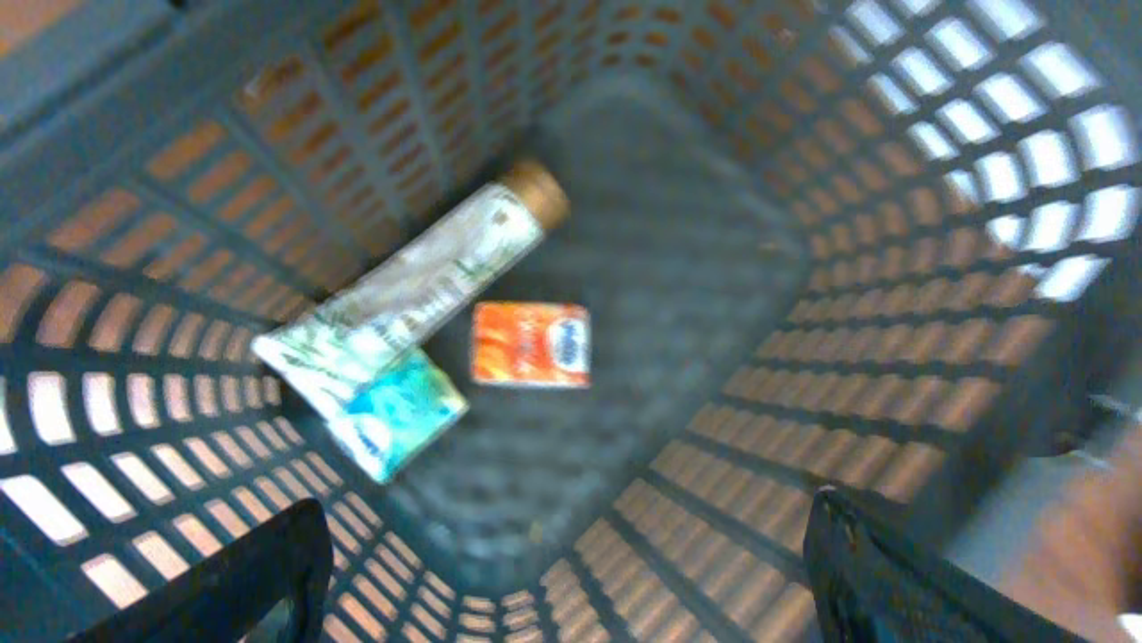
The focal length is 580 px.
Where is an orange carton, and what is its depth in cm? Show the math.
Location: (530, 343)
Edge pixels: (471, 345), (589, 345)
Size in pixels = 589 - 471 = 118 px
True size ≈ 8.1 cm
Depth = focal length × true size / size in pixels = 580 × 8.1 / 118 = 39.8 cm
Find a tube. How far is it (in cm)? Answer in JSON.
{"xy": [420, 268], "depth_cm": 36.8}
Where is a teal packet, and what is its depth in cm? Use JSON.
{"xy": [402, 406], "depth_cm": 36.4}
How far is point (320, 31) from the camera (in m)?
0.211
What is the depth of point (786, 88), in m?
0.358
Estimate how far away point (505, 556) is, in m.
0.385
